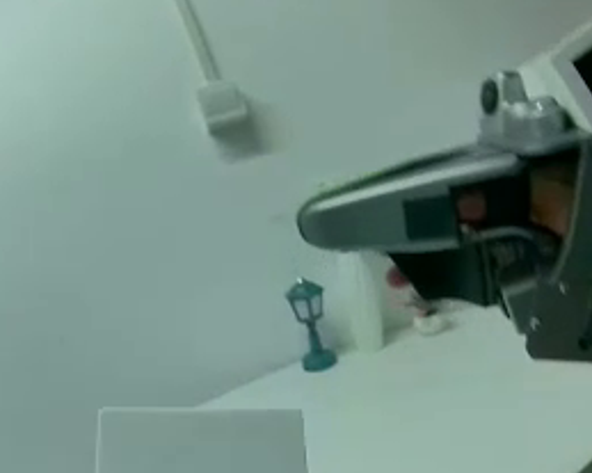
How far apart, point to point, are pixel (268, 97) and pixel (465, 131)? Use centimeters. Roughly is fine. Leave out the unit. 48
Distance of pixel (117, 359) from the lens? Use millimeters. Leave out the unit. 680
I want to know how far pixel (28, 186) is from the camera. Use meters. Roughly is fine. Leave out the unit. 0.66
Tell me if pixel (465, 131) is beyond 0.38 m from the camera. Yes.
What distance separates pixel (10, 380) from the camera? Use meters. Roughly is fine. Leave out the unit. 0.61
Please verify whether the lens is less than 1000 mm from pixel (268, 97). Yes.
